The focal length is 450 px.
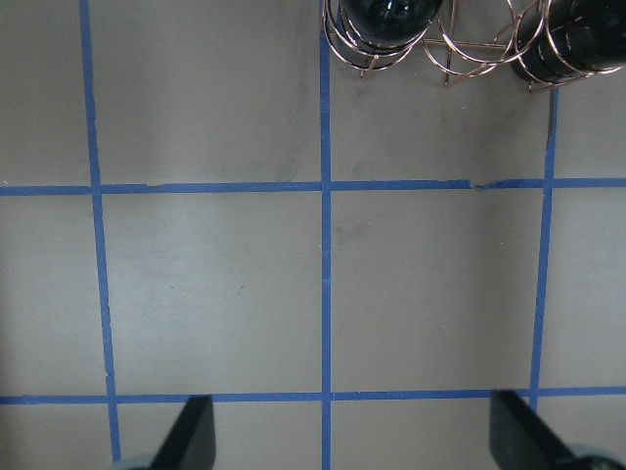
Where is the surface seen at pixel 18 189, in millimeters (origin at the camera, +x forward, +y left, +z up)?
(479, 320, 45)

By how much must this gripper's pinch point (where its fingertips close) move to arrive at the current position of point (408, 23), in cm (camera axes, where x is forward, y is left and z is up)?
(14.4, -4.9, 20.0)

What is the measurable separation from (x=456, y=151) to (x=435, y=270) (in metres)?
0.130

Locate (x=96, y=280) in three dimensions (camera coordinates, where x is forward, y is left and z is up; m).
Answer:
(0.494, 0.244, -0.053)

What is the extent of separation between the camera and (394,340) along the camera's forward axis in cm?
50.7

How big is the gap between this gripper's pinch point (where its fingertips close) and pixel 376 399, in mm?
385

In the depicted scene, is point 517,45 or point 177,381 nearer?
point 517,45

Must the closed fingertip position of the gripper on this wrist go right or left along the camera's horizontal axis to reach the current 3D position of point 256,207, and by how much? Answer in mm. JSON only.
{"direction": "left", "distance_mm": 77}

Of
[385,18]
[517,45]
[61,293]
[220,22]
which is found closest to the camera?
[385,18]

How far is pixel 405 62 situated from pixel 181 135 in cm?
24.3

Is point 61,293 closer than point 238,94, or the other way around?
point 238,94

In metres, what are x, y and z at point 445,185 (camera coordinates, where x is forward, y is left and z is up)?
(0.481, -0.135, 0.050)

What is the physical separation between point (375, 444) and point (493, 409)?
0.426m

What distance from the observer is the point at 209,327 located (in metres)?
0.503

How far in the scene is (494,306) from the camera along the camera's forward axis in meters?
0.502

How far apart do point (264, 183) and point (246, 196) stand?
0.92 inches

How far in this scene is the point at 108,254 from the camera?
490 millimetres

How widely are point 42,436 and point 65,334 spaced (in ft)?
0.427

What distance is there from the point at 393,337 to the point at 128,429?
0.323 metres

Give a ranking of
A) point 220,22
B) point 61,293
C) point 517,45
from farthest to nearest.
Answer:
point 61,293
point 220,22
point 517,45

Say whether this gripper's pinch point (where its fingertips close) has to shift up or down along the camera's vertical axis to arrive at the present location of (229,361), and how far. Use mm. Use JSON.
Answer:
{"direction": "down", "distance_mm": 86}

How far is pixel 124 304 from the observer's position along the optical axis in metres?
0.498

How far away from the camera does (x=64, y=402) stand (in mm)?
516

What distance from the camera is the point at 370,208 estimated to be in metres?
0.484

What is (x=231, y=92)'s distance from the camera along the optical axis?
46.6 cm

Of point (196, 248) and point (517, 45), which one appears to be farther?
point (196, 248)

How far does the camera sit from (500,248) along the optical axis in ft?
1.613
